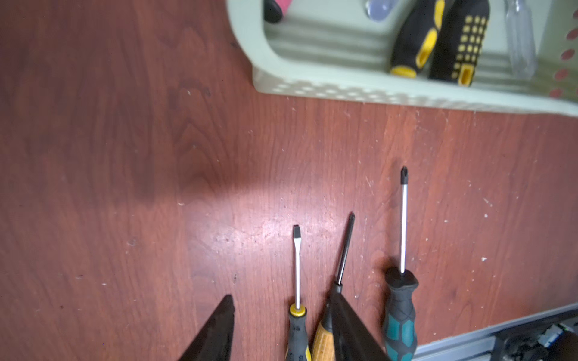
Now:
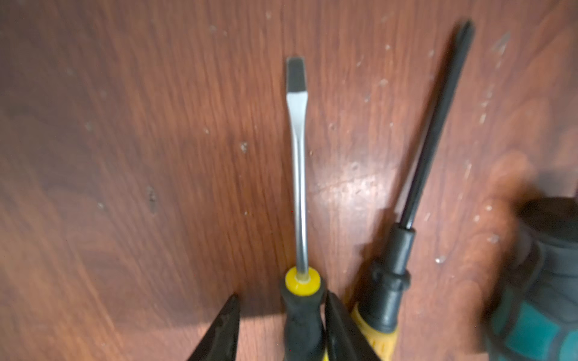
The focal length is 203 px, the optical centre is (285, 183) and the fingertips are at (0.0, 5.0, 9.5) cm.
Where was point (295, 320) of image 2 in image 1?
[294, 329]
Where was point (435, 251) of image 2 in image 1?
[354, 292]
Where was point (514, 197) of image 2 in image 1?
[382, 267]
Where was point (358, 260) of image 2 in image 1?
[320, 298]
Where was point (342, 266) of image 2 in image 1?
[313, 302]
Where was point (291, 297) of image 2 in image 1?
[293, 317]
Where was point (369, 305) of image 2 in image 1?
[325, 320]
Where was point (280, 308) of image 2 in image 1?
[284, 326]
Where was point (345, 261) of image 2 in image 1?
[314, 299]
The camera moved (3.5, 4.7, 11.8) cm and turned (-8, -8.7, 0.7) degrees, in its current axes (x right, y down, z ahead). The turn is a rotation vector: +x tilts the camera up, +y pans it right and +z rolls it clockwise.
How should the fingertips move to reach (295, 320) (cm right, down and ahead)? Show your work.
Same point in image 1: (294, 329)
Lens distortion: small
With the camera's turn undone = (294, 329) rotated by (8, 8.7, -0.7) degrees = (325, 292)
Disparity in x = 325 - 295 = 30 px
Pixels from centre = 325 - 285 = 40 px
Depth = (focal length * move right - pixels from centre * move ahead) / disparity = (203 * 3.5 - 40 * 11.8) / 30 = (710.5 - 472) / 30 = 238.5 / 30 = 8.0 cm
Right of the camera ~ 0.4 cm
Down from the camera ~ 5.0 cm
Offset = (right, down, depth) - fingertips = (0.4, 5.0, 8.0) - (0.0, 5.0, 9.5) = (0.4, 0.0, -1.5) cm
Would the fingertips close on that exact spot? yes
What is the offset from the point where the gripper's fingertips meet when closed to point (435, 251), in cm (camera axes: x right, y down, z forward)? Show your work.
Same point in image 1: (354, 292)
Lens distortion: small
With the camera's turn undone = (354, 292) rotated by (8, 8.7, -0.7) degrees = (386, 262)
Disparity in x = 386 - 435 = -49 px
Pixels from centre = 386 - 285 = 101 px
Depth = (focal length * move right - pixels from centre * move ahead) / disparity = (203 * 3.5 - 101 * 11.8) / (-49) = (710.5 - 1191.8) / (-49) = -481.3 / (-49) = 9.8 cm
Right of the camera ~ 7.3 cm
Down from the camera ~ 3.1 cm
Offset = (right, down, depth) - fingertips = (7.3, 3.1, 9.8) - (0.0, 5.0, 9.5) = (7.3, -1.9, 0.3) cm
Would the fingertips close on that exact spot? no
